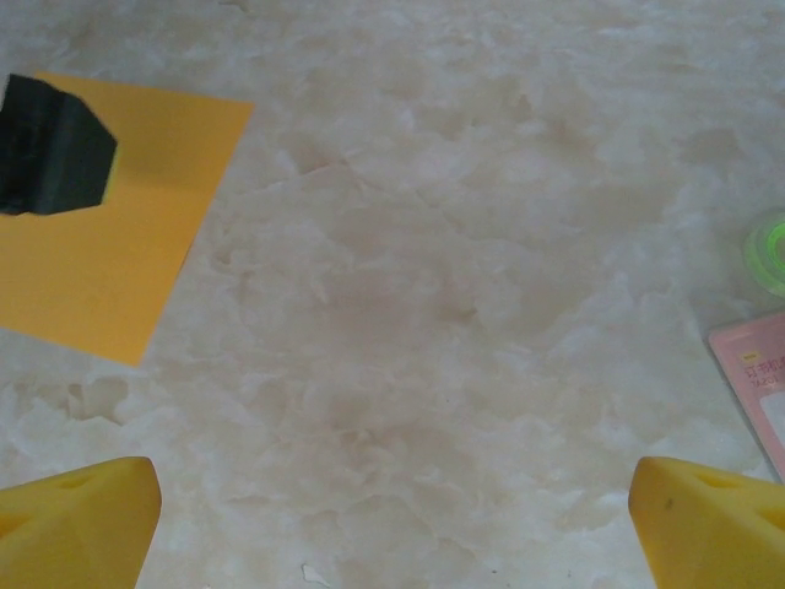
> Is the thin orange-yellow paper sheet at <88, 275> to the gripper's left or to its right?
Left
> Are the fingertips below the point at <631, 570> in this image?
No
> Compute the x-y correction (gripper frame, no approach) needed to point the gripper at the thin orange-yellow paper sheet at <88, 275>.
19.7 cm to the left, 4.8 cm down
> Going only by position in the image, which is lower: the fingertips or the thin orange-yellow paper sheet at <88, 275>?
The fingertips
